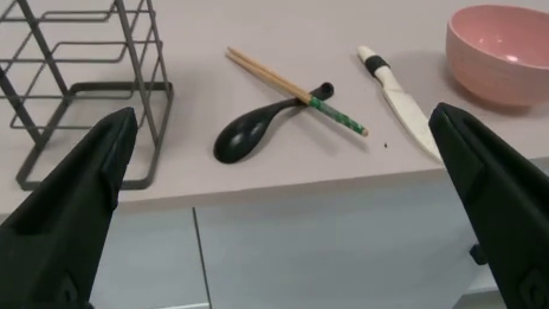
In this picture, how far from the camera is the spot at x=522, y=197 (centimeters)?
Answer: The spot at x=522, y=197 sits about 9.0 centimeters away.
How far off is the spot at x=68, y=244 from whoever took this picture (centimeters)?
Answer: Around 7.8 centimeters.
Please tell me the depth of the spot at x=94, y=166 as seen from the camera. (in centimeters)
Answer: It's about 9.7 centimeters away.
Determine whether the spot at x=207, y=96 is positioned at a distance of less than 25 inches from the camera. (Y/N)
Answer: Y.
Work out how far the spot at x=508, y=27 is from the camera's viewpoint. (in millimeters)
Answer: It's roughly 473 millimeters from the lens.
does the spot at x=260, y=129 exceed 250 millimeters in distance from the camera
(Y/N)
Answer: Y.
